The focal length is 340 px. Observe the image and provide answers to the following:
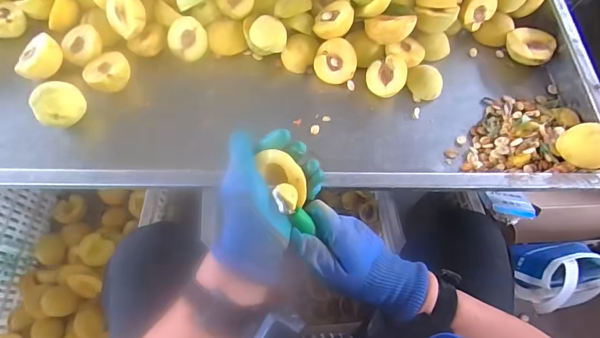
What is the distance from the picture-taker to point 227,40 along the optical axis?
59.6 cm

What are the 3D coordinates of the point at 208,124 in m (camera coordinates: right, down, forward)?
(-0.162, -0.078, 0.604)

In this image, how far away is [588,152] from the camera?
19.88 inches

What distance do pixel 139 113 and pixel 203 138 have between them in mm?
110

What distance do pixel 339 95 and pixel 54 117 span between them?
0.437m

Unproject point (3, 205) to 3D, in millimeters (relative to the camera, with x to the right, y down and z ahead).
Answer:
(-620, 76, 691)

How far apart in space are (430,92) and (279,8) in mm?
285

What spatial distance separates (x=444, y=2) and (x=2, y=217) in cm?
94.2

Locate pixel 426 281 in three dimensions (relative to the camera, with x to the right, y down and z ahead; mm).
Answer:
(128, 114, 353)

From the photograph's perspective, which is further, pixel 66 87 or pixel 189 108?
pixel 189 108

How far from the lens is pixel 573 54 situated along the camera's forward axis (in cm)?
59.8

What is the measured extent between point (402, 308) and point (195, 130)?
0.434m

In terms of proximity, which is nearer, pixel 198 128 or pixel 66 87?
pixel 66 87

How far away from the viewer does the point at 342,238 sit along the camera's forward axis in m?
0.345

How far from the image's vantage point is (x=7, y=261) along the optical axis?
0.708 m

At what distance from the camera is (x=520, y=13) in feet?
2.161

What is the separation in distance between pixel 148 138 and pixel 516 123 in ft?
1.965

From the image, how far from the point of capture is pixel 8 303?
0.717 meters

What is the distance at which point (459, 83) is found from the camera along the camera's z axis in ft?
2.031

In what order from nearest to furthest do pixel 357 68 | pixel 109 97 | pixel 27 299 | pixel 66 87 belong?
pixel 66 87, pixel 109 97, pixel 357 68, pixel 27 299

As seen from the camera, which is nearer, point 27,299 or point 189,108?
point 189,108

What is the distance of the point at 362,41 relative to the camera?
0.595 m

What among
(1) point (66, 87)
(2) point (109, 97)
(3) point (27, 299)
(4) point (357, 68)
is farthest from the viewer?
(3) point (27, 299)
